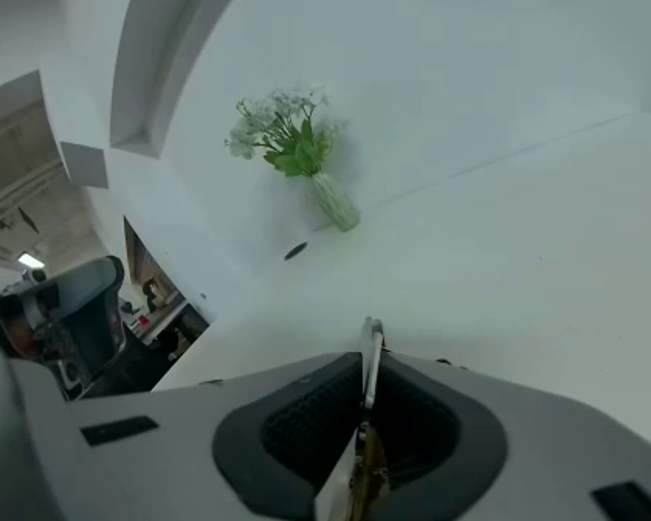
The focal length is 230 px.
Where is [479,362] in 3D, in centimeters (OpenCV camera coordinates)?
(9.5, 6.8, 12.4)

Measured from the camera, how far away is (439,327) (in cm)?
16.7

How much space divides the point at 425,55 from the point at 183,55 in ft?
2.244

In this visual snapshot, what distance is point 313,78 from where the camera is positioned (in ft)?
1.228

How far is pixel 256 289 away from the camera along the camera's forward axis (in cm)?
53.9

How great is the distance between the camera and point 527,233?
0.544 ft

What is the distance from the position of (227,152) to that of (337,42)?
1.480ft

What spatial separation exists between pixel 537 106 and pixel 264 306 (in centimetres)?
55.8

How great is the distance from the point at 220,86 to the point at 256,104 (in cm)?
34.5

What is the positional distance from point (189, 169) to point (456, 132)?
0.903 m

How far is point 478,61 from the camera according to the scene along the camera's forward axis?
0.220 meters

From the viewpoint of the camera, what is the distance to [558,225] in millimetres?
144

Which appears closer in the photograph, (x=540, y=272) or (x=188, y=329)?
(x=540, y=272)

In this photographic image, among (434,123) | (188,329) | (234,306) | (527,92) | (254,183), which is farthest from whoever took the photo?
(188,329)

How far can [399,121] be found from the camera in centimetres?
34.5

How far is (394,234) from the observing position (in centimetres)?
33.5

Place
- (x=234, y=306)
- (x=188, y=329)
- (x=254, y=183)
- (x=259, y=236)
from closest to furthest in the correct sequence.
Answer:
(x=234, y=306)
(x=254, y=183)
(x=259, y=236)
(x=188, y=329)

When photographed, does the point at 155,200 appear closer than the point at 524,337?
No

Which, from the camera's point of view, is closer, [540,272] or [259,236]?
[540,272]

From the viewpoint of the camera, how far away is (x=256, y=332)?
1.184ft

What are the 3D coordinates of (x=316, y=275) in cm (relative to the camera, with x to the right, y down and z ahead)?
(-1.5, 2.5, 39.5)

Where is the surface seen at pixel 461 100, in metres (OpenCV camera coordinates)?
(0.199, -0.246, 0.269)

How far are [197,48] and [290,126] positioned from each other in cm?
47.1
